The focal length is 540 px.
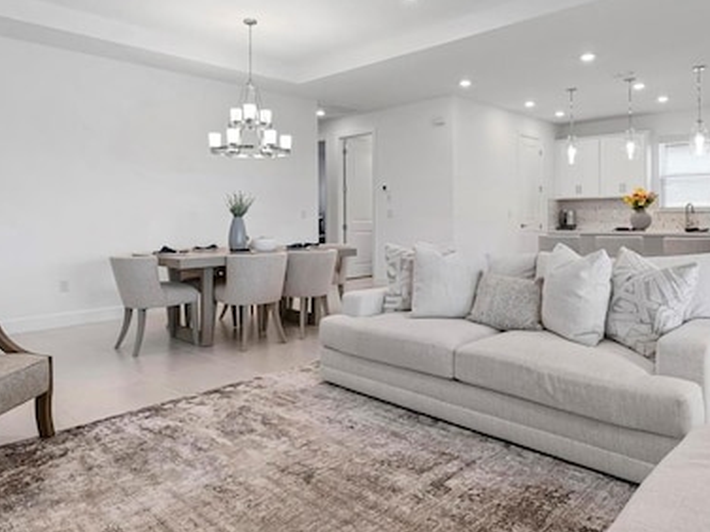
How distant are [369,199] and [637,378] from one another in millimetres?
7037

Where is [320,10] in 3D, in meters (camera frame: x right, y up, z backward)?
(-0.30, 2.30, -4.63)

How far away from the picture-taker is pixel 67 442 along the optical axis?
2728mm

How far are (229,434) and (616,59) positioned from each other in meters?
5.16

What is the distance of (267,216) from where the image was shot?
279 inches

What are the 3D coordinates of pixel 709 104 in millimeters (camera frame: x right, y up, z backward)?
(5263, 2397, -7455)

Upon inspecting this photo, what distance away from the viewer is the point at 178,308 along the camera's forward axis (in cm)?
485

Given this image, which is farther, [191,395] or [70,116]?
[70,116]

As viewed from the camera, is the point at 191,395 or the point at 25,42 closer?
the point at 191,395

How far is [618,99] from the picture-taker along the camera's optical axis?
23.5ft

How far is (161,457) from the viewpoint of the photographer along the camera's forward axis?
8.35 feet

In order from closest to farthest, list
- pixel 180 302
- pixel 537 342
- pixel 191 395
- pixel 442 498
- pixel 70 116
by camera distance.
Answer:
pixel 442 498
pixel 537 342
pixel 191 395
pixel 180 302
pixel 70 116

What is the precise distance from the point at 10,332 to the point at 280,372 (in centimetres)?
302

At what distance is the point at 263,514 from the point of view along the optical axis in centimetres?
206

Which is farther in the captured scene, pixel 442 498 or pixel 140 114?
pixel 140 114

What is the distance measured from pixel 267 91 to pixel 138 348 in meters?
3.92

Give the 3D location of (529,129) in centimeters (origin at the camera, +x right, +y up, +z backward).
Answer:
(291, 228, -856)

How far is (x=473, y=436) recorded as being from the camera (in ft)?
8.65

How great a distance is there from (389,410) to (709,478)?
1833 millimetres

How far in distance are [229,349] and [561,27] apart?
3879 millimetres

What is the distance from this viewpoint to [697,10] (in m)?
3.93

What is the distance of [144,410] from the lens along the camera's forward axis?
3118 mm

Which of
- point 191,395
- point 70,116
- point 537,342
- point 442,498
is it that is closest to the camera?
point 442,498
